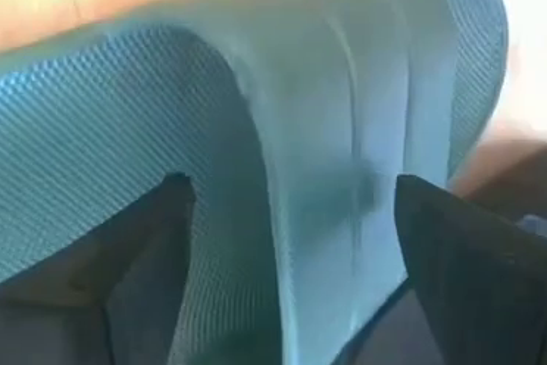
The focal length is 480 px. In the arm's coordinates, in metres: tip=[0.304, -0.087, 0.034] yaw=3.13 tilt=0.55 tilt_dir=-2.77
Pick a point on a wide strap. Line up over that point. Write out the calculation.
Wide strap: pixel (337, 139)
Going straight down, the gripper lands at: (299, 207)
Gap right in the image ≈ 0.006 m
Gap up in the image ≈ 0.016 m
Image right, in the arm's axes = (cos(yaw), sin(yaw)) = (cos(3.13), sin(3.13)) = (-1.000, 0.012)
Image up, in the arm's axes = (-sin(yaw), cos(yaw)) = (-0.012, -1.000)
Move = gap right × image right + gap up × image up = 0.006 × (-1.000, 0.012) + 0.016 × (-0.012, -1.000) = (-0.006, -0.016) m
Target = tip + move = (0.304, -0.087) + (-0.006, -0.016) = (0.298, -0.103) m
Distance to move = √((-0.006)² + (-0.016)²) = 0.017 m
Lined up to begin with (within 0.02 m)? 0.017 < 0.02, so yes
